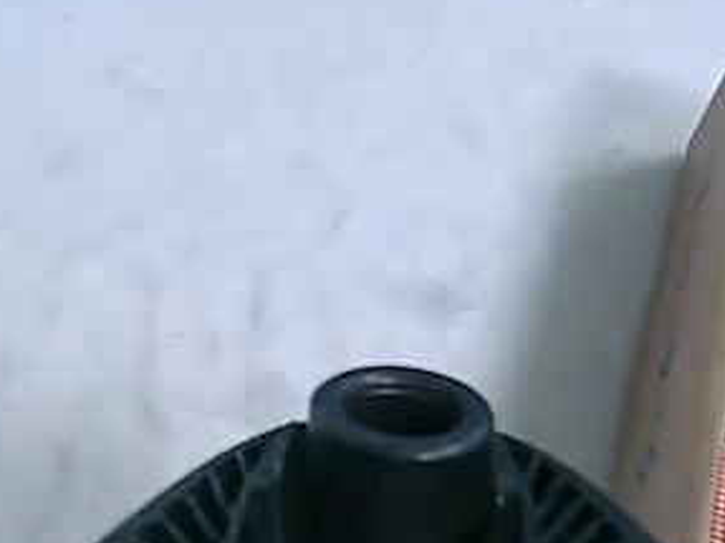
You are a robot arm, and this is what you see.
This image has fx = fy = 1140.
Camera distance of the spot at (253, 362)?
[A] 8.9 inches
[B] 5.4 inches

[A] 8.9 inches

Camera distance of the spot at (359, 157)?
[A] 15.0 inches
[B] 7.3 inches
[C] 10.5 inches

[C] 10.5 inches

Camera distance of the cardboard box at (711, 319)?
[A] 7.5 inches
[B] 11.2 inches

[A] 7.5 inches

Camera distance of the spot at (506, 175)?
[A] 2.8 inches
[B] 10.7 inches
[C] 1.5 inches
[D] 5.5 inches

[B] 10.7 inches

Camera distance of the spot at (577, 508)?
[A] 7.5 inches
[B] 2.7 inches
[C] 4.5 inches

[C] 4.5 inches

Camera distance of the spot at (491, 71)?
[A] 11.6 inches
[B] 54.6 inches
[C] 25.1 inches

[A] 11.6 inches

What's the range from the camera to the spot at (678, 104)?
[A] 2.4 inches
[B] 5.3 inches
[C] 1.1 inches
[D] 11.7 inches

[D] 11.7 inches

